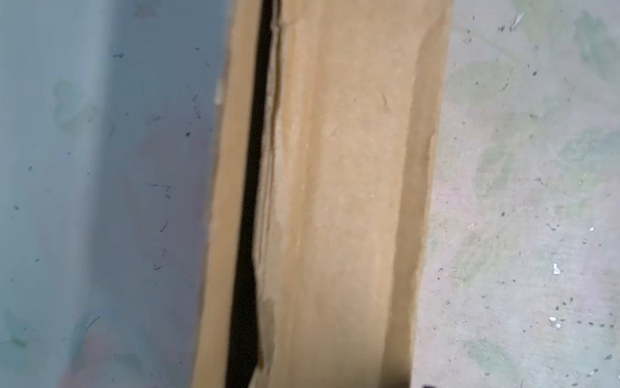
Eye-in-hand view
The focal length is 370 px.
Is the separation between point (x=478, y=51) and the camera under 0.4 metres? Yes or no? Yes.
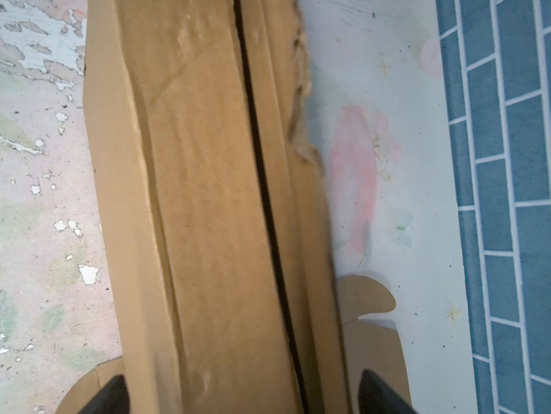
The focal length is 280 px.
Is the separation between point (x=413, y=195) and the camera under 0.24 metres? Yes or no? No.
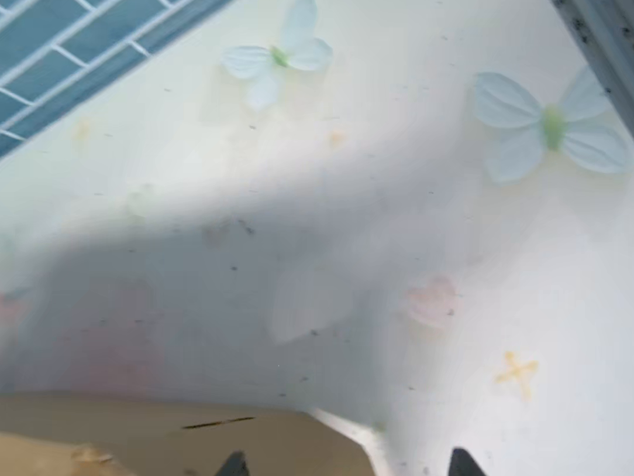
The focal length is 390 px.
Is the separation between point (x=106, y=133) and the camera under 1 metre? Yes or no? Yes.
